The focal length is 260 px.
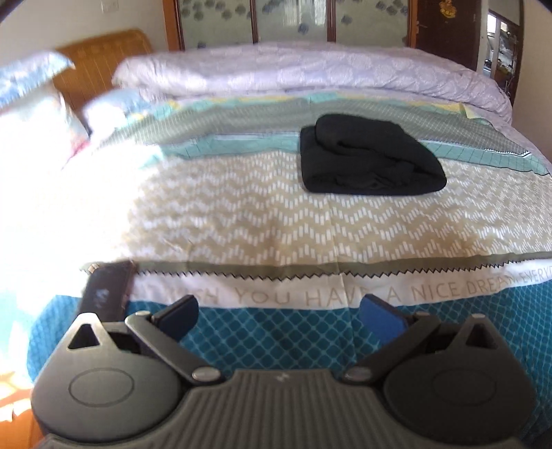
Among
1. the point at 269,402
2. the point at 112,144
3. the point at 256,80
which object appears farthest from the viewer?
the point at 256,80

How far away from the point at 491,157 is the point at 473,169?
0.419ft

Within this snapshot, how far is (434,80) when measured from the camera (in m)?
0.742

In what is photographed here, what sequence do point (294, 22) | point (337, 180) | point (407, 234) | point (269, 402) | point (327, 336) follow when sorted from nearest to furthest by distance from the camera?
point (269, 402)
point (327, 336)
point (407, 234)
point (337, 180)
point (294, 22)

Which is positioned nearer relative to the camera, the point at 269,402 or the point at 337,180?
the point at 269,402

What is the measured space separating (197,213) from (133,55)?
150.6 cm

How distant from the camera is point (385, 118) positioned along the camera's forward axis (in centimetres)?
56.7

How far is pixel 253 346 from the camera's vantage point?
0.652ft

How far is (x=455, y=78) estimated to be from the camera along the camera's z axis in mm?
721

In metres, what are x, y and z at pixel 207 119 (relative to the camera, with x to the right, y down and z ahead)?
(-0.190, -0.296, 0.579)

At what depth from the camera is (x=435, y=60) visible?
0.862 metres

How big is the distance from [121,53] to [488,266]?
1.756 metres

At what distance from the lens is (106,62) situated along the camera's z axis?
0.863m

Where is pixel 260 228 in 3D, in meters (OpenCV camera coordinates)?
(-0.027, -0.011, 0.308)

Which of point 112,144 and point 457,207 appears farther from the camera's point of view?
point 112,144

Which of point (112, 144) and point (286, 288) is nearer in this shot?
point (286, 288)

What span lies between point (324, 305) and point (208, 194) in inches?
9.42

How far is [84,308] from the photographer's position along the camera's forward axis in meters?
0.215

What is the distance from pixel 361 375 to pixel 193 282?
0.225m

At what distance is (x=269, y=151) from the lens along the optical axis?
17.47 inches

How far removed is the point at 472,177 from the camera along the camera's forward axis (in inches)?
15.24

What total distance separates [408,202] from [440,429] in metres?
0.346

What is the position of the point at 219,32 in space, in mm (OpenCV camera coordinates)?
(-517, -1679, 1566)
